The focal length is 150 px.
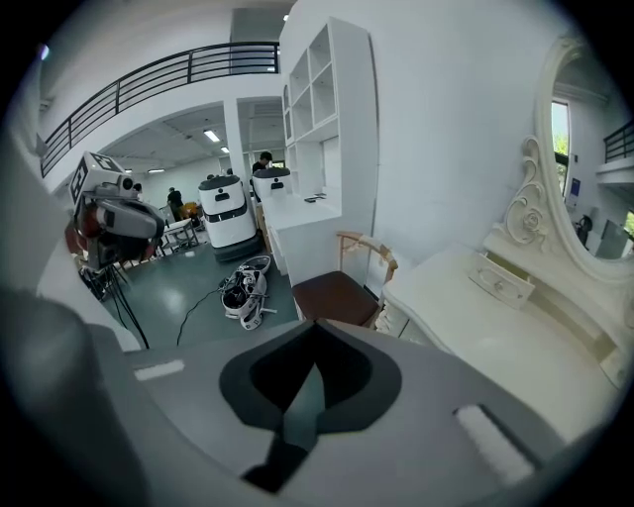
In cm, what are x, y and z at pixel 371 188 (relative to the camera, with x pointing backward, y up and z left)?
(-86.8, 39.7, -34.4)

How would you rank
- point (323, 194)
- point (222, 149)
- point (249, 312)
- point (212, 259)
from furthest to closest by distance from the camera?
point (222, 149), point (212, 259), point (323, 194), point (249, 312)

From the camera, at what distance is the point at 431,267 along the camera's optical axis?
15.54 inches

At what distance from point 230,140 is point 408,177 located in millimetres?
2834

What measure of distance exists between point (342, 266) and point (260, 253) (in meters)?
1.56

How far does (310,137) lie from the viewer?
1.08 meters

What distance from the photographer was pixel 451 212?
0.52 metres

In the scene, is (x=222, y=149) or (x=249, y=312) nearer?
(x=249, y=312)

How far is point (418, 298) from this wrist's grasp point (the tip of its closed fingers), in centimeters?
32.7

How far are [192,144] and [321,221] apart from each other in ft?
19.47

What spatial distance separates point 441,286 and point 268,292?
1483 millimetres

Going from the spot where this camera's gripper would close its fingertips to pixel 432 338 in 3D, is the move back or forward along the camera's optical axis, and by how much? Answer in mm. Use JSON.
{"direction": "forward", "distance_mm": 125}

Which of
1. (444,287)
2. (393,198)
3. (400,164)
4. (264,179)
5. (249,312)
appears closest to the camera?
(444,287)

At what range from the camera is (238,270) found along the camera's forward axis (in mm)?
1562

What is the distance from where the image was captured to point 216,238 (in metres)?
1.89

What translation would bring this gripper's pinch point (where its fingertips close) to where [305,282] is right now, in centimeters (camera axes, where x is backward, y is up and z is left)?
(-84.4, -14.5, 6.6)

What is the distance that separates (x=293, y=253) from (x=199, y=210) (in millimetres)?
5402

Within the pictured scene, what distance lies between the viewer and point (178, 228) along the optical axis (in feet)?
8.85

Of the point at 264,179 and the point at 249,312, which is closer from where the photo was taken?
the point at 249,312

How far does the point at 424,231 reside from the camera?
0.68 metres

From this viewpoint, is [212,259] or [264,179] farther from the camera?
[212,259]

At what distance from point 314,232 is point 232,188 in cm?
154.1

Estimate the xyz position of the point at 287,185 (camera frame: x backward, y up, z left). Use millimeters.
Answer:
(-2055, 965, 424)

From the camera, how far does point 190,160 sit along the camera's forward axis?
12.198ft

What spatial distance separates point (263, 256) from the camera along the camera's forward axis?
79.14 inches

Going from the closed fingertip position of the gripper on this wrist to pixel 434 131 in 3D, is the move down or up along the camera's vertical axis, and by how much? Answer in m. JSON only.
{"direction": "up", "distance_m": 0.582}

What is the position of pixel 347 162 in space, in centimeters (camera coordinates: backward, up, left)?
(-72.3, 47.6, -16.1)
